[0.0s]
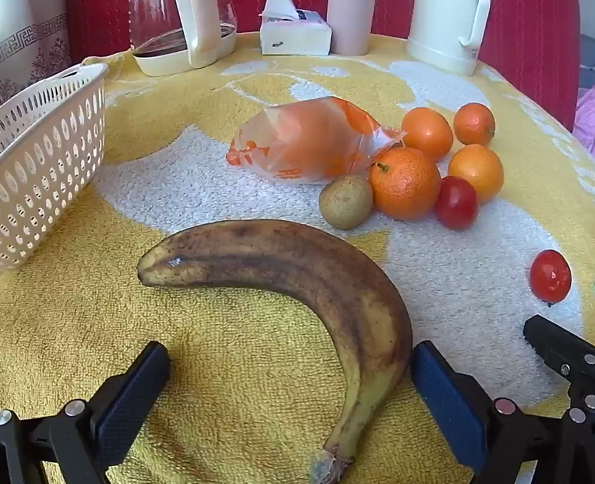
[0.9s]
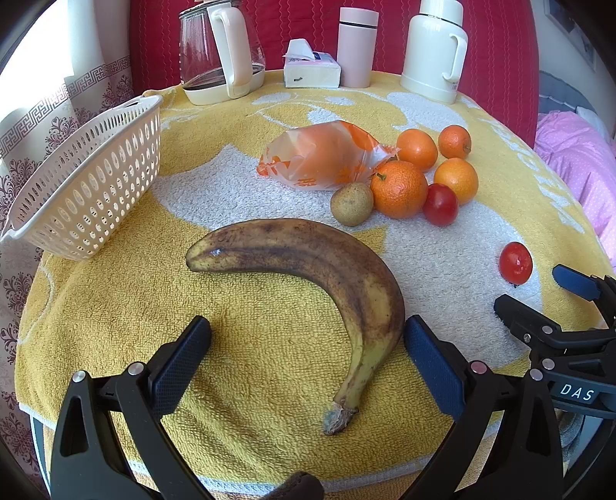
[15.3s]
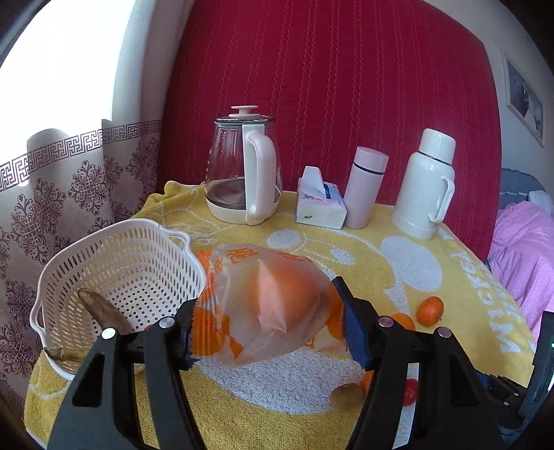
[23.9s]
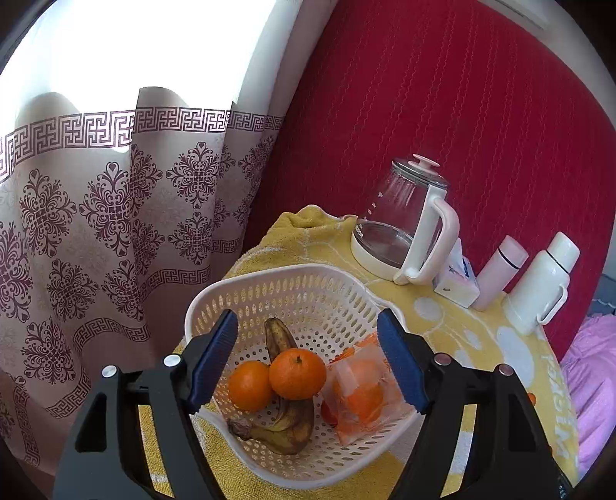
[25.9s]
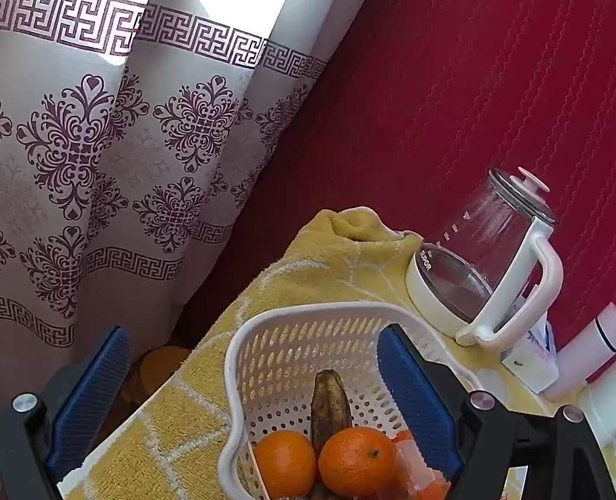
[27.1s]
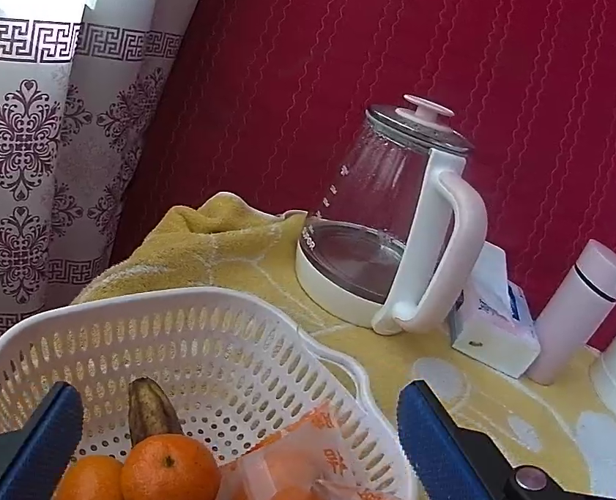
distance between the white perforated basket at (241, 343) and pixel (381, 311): 185 millimeters
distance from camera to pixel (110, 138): 656 millimeters
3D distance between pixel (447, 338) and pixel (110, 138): 572 millimeters
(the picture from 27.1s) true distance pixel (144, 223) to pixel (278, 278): 564 millimeters
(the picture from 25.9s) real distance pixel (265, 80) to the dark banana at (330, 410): 571 millimeters
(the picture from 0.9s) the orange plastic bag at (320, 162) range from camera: 129 millimeters
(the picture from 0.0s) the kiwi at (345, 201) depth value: 140 millimeters
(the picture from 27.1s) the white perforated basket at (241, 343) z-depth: 257 millimeters
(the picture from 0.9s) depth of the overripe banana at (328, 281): 108 millimeters
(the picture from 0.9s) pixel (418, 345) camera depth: 89 millimeters
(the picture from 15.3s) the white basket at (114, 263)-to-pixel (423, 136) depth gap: 158 millimeters
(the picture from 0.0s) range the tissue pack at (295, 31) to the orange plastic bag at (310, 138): 301 millimeters
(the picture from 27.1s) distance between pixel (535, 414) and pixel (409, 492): 280 millimeters
